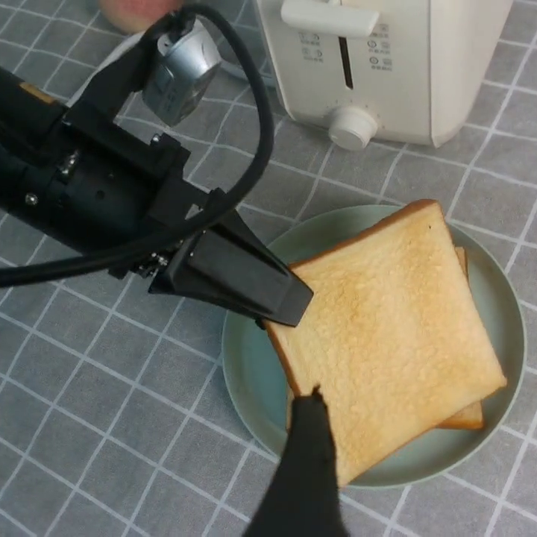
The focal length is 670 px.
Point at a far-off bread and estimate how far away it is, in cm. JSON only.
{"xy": [386, 344], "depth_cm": 38.0}
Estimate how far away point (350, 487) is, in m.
0.390
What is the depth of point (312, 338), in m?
0.377
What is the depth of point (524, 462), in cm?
38.3
